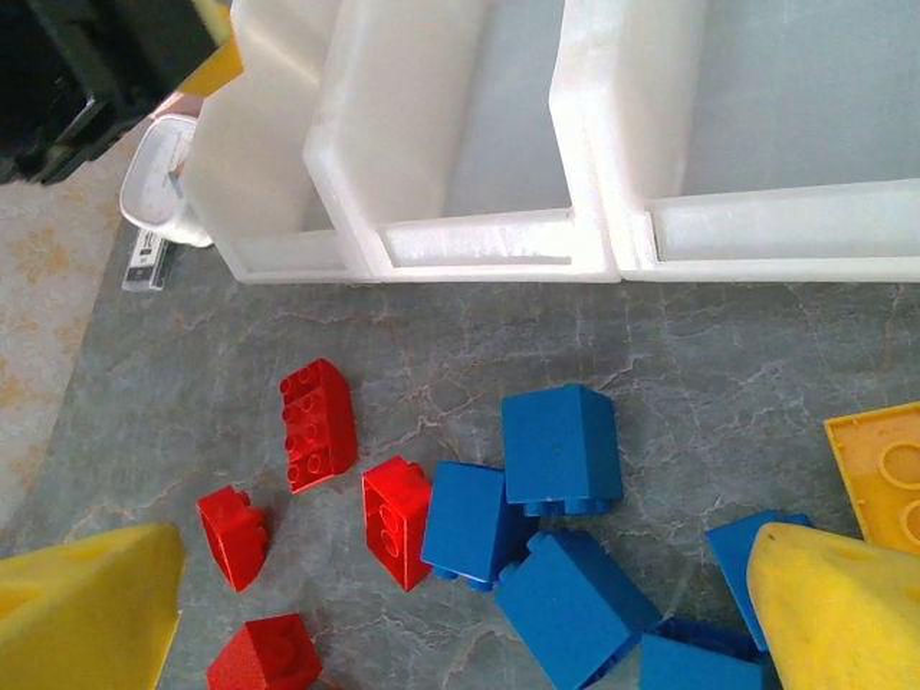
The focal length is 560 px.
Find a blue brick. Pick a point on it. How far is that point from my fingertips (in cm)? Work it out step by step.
Where the fingertips would meet: pixel (468, 551), depth ≈ 9.3 cm
Blue brick: pixel (577, 610), depth ≈ 17.6 cm
Forward = object depth − fingertip depth = 17.6 − 9.3 = 8.3 cm
Right of the fingertips ≈ 3.5 cm
Down from the fingertips ≈ 5.0 cm
Distance = √(forward² + right² + down²) = √(8.3² + 3.5² + 5.0²) = 10.3 cm
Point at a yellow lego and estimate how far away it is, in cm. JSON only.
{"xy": [877, 444], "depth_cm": 15.9}
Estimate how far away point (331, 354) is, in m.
0.321
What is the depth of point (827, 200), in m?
0.150
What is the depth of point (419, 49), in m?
0.269
